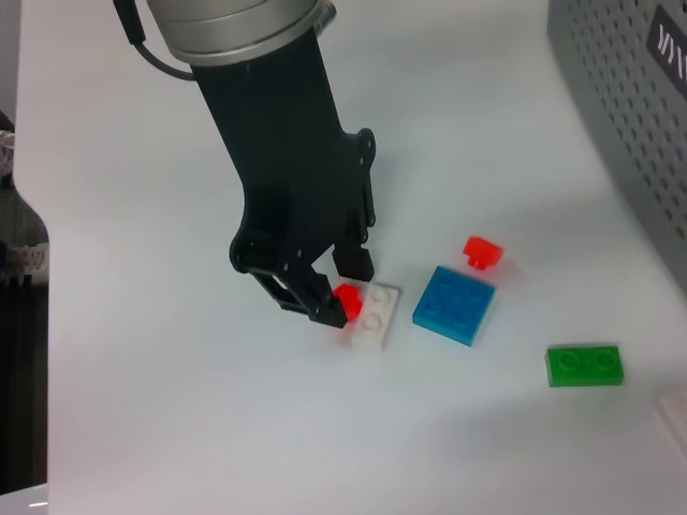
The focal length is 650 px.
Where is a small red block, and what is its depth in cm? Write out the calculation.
Position in the image: (483, 254)
Opposite edges: (465, 246), (496, 262)
Apparent size = sqrt((496 - 465)^2 + (262 - 246)^2) = 35 px
Actual size: about 1.8 cm
Depth = focal length * actual size / apparent size = 650 * 1.8 / 35 = 33.4 cm
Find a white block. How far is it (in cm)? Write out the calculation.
Position in the image: (370, 329)
Opposite edges: (365, 348), (384, 285)
Apparent size = sqrt((384 - 365)^2 + (348 - 285)^2) = 66 px
Actual size: about 3.3 cm
Depth = focal length * actual size / apparent size = 650 * 3.3 / 66 = 32.5 cm
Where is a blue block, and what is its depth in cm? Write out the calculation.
Position in the image: (452, 308)
Opposite edges: (424, 293), (482, 317)
Apparent size = sqrt((482 - 424)^2 + (317 - 293)^2) = 63 px
Actual size: about 3.0 cm
Depth = focal length * actual size / apparent size = 650 * 3.0 / 63 = 31.0 cm
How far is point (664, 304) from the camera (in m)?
0.31
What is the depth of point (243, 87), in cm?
21.1
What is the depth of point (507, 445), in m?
0.29
